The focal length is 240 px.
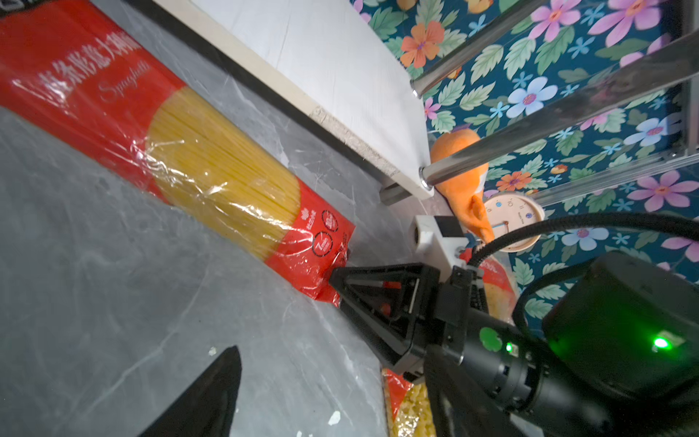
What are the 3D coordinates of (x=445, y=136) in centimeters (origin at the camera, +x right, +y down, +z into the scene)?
(20.0, -14.4, 44.1)

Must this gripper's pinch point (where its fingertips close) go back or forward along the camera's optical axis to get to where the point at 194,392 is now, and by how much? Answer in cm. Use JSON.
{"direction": "back", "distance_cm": 2.7}

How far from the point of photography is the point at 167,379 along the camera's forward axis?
5.67 inches

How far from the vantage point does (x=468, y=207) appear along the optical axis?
47.7 cm

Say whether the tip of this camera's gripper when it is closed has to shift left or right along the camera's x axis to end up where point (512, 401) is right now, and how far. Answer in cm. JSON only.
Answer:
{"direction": "right", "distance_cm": 12.0}

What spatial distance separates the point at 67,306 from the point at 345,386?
20.4 centimetres

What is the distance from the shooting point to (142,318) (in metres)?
0.144

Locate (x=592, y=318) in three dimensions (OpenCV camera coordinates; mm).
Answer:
(147, 51, 139)

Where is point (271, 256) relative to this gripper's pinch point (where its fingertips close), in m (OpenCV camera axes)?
(-0.050, -0.025, 0.099)

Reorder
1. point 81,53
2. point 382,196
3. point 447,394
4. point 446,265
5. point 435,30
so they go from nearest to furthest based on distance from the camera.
point 447,394 < point 81,53 < point 446,265 < point 382,196 < point 435,30

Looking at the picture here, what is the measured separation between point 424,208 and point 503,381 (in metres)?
0.302

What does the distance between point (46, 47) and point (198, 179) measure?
0.089m

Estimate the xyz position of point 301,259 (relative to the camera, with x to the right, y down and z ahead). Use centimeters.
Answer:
(-2.8, 2.9, 20.1)

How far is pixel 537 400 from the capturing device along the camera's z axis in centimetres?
15.6

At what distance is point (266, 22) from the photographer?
19.3 cm

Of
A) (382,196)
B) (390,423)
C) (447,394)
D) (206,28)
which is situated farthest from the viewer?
(382,196)

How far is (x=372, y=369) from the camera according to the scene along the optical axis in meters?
0.251

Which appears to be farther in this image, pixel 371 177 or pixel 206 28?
pixel 371 177

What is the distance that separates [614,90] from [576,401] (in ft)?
0.719

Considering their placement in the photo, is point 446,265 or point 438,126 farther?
point 438,126

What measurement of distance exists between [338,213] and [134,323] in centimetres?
16.6

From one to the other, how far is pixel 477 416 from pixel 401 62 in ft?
1.851

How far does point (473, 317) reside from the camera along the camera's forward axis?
0.181 m

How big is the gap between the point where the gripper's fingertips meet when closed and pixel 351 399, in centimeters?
16.6

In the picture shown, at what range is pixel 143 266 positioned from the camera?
152 mm

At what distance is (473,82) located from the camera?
51.4cm

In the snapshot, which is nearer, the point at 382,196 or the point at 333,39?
the point at 333,39
